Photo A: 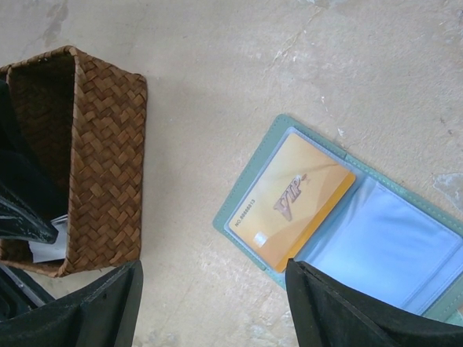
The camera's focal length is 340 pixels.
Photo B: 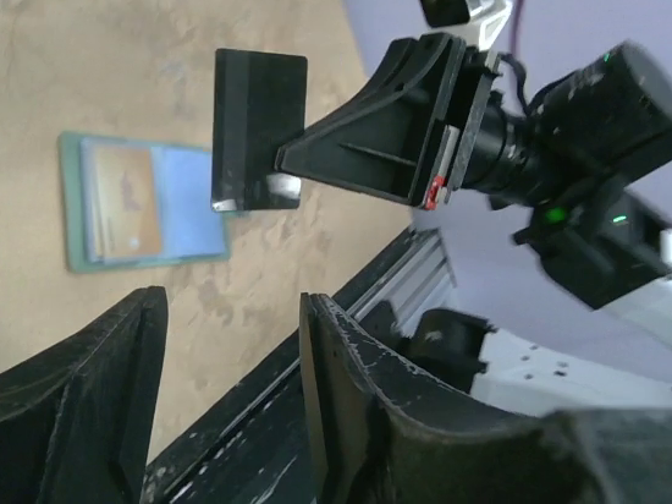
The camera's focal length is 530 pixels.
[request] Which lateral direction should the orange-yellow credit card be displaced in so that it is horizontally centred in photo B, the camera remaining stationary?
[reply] right
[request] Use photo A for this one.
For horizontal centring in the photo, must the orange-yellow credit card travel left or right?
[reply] left
